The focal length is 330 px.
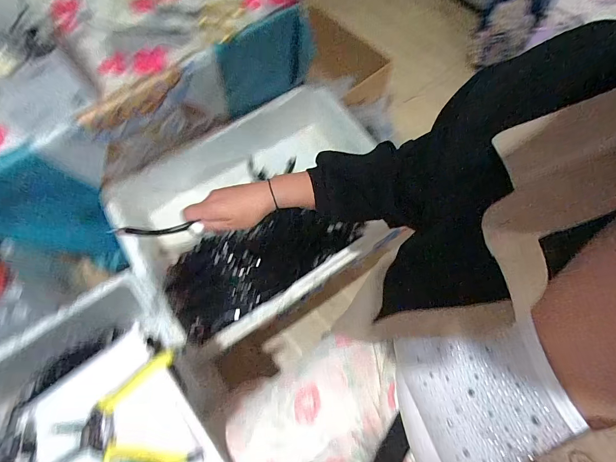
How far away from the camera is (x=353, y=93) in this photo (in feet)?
3.119

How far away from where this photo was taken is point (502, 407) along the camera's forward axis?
8.53 inches

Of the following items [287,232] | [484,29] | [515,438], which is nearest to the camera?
[515,438]

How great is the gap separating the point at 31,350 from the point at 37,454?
1.517 ft

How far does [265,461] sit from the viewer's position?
1.202ft

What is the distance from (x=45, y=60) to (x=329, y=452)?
0.625m

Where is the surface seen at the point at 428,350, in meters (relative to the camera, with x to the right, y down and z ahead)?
(0.098, 0.097, 0.268)

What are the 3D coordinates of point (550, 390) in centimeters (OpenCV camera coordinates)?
(14.2, 9.4, 19.2)

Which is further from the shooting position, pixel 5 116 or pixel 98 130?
pixel 98 130

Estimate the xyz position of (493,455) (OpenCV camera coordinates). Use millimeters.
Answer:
(123, 150, 218)

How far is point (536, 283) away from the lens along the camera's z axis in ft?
0.600

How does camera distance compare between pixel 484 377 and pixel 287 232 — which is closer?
pixel 484 377

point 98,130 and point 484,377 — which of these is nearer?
point 484,377

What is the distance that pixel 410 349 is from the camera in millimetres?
286

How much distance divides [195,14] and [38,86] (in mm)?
285

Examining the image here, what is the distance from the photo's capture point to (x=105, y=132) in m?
0.578

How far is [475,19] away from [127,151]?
3.893 ft

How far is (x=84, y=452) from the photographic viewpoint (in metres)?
0.354

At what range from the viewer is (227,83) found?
679 mm

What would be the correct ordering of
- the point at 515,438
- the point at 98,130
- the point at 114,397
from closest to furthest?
the point at 515,438 → the point at 114,397 → the point at 98,130

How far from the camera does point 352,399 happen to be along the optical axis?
0.419m

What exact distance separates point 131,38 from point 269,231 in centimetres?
41.2

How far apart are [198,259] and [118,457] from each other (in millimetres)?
387
